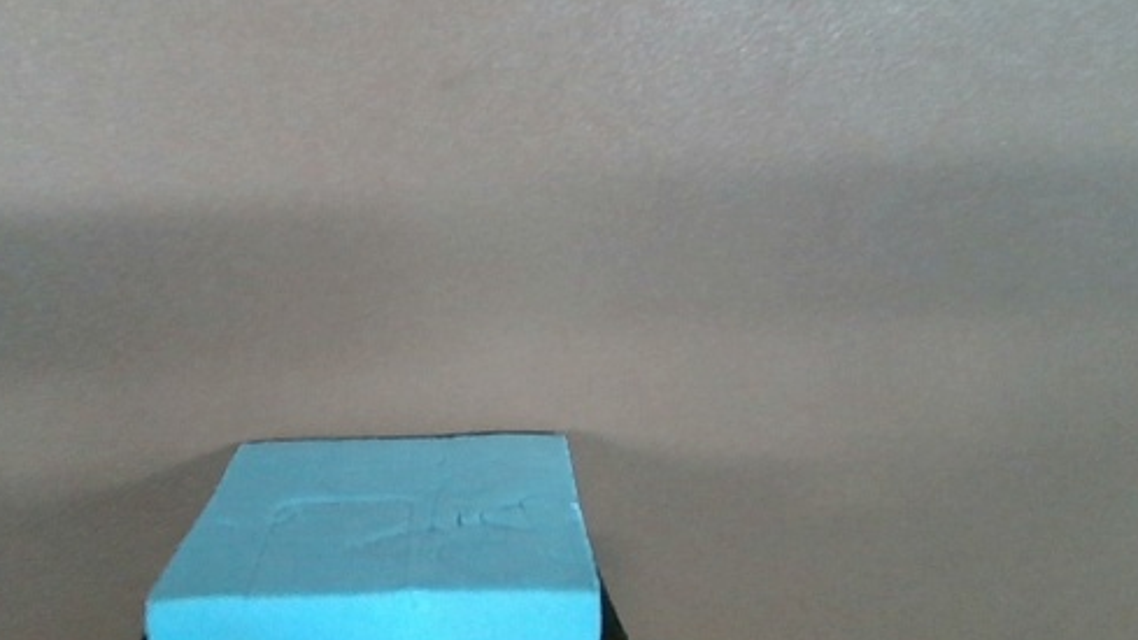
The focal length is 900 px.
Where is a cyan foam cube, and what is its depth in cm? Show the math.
Pixel: (375, 606)
Edges: (147, 624), (599, 624)
Span in the image = 599 - 147 = 452 px
Real span ≈ 6.1 cm
Depth = focal length × real span / span in the image = 900 × 6.1 / 452 = 12.1 cm
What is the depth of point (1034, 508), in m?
0.181
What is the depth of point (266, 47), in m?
0.162
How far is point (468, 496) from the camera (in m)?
0.147
